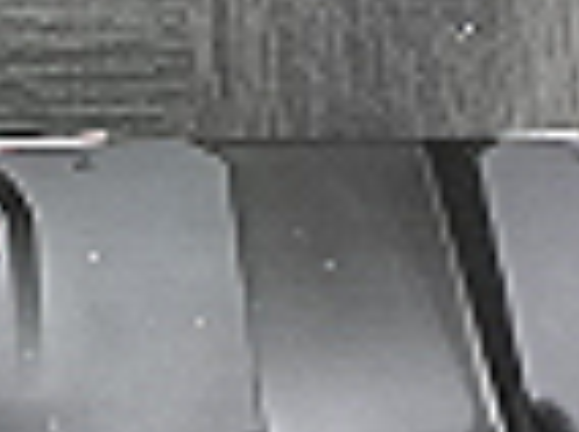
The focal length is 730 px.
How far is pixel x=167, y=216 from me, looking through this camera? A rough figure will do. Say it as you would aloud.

Seventeen inches

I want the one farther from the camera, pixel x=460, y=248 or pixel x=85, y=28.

Pixel x=85, y=28

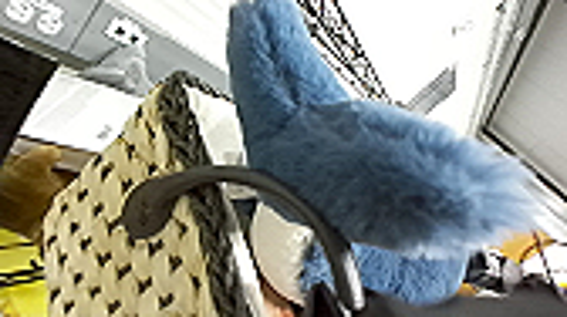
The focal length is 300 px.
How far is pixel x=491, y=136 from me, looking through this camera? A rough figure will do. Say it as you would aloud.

One hundred forty-two inches

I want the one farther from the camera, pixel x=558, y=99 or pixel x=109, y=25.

Pixel x=558, y=99

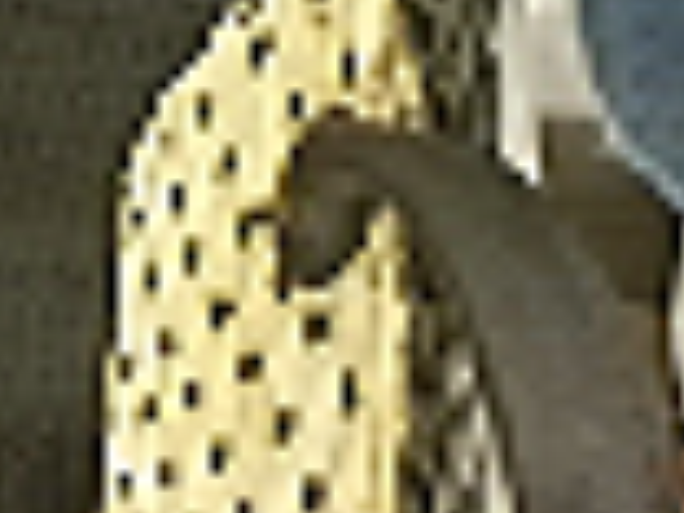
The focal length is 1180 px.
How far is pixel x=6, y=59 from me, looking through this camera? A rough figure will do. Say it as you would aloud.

Twenty-two inches

